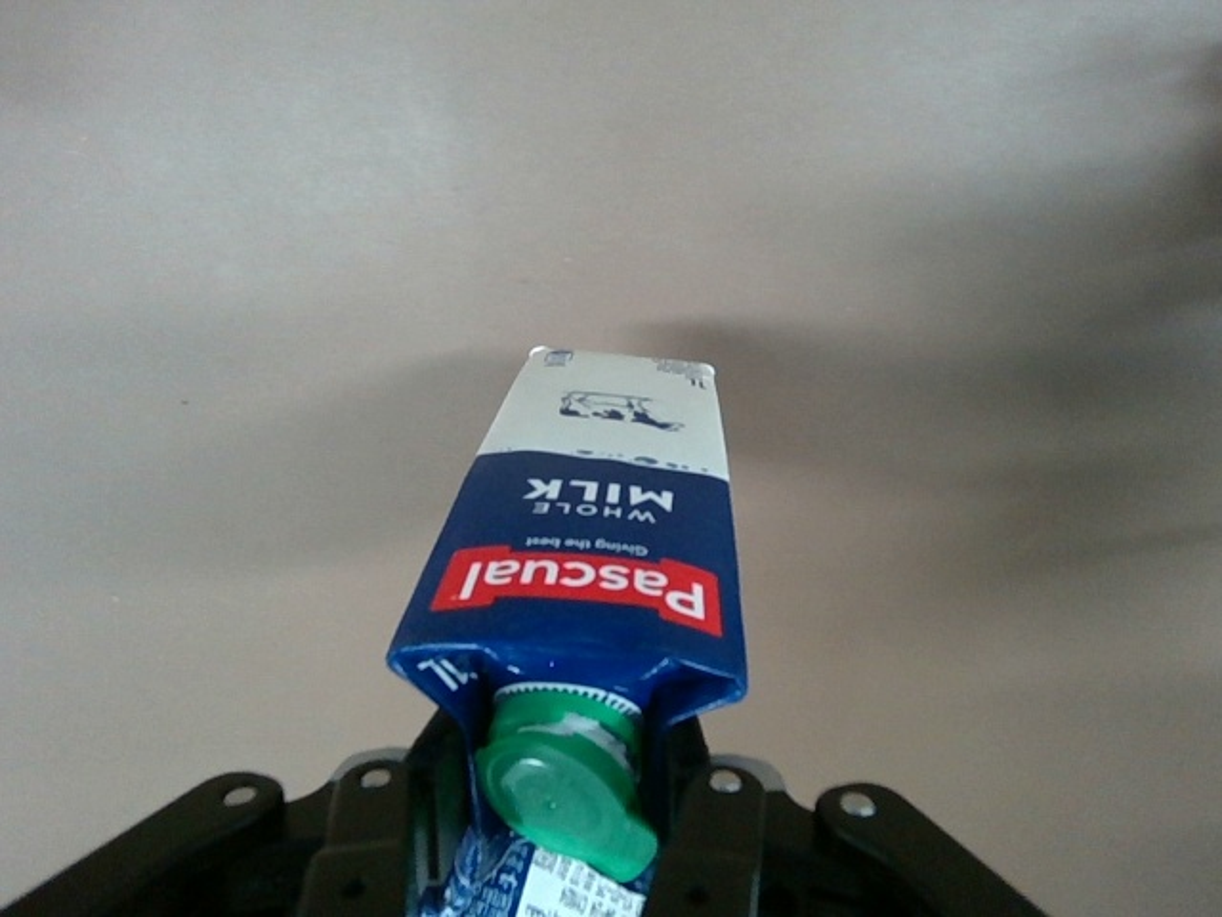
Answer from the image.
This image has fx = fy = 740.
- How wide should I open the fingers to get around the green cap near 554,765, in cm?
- 2.8 cm
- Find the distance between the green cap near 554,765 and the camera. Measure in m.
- 0.124 m
